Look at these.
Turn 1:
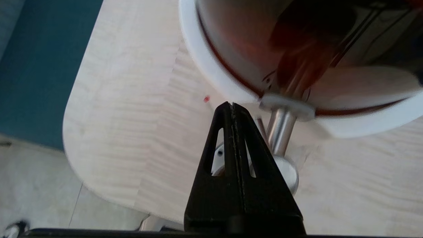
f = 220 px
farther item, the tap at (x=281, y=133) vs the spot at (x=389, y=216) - the spot at (x=389, y=216)
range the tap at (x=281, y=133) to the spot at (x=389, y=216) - 13.6 inches
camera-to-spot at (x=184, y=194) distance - 14.5 inches
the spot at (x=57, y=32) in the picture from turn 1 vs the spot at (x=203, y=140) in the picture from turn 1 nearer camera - the spot at (x=203, y=140) in the picture from turn 1
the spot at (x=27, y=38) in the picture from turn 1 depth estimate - 32.5 inches
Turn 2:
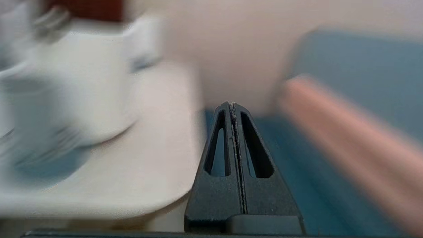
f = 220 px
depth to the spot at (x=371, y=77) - 34.0 inches
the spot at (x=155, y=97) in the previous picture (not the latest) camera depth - 16.0 inches
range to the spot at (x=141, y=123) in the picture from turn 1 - 15.8 inches
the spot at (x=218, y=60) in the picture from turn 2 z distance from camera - 56.0 inches
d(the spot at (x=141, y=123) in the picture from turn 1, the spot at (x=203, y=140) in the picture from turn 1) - 4.7 inches
